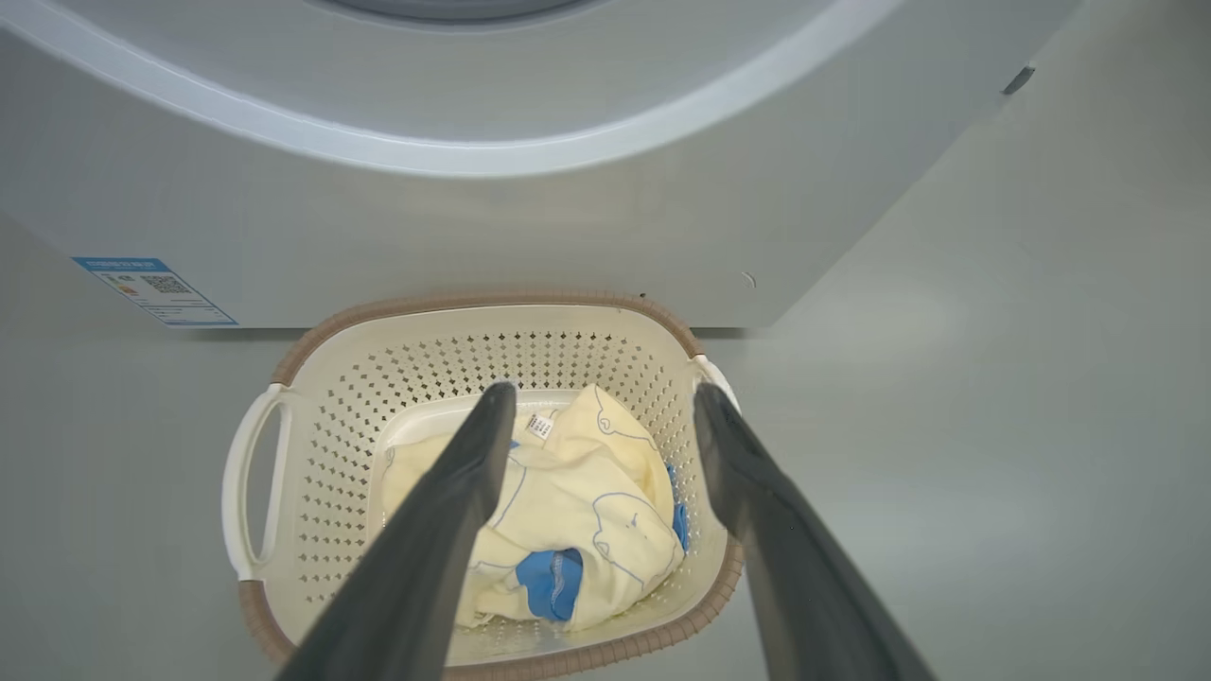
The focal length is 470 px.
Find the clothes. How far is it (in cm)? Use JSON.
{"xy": [586, 493], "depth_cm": 30.8}
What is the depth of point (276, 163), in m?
0.25
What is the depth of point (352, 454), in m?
0.35
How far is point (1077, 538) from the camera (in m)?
0.45
